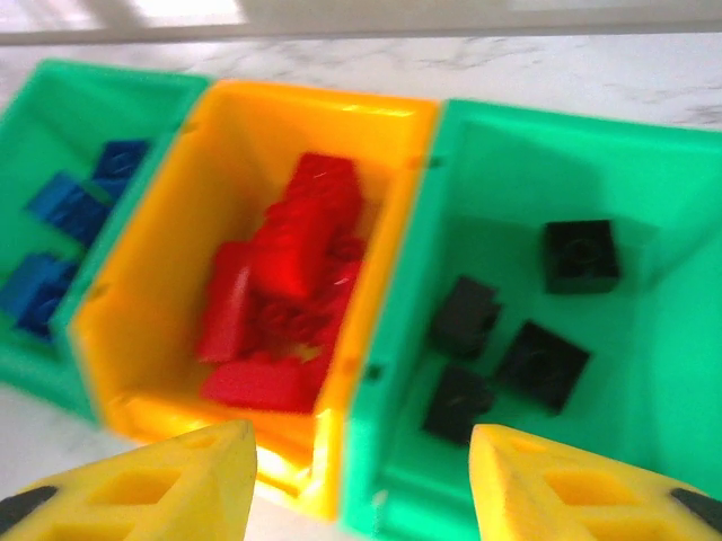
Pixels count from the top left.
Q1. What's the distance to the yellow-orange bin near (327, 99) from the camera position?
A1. 8.2 inches

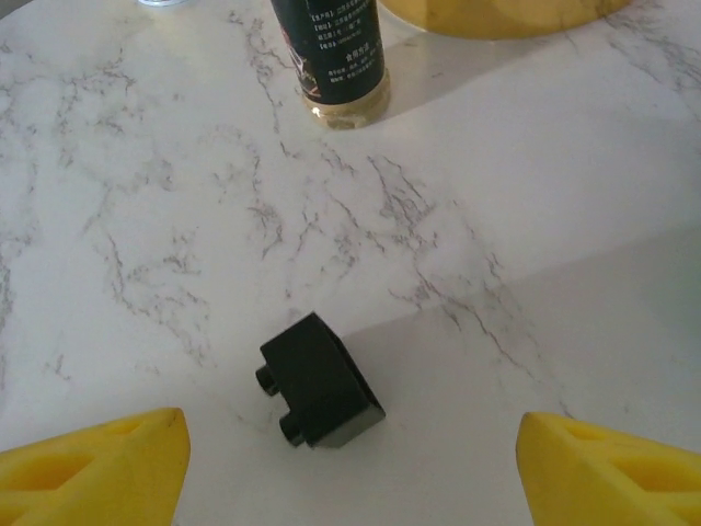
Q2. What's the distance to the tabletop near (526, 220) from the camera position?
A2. 6.1 inches

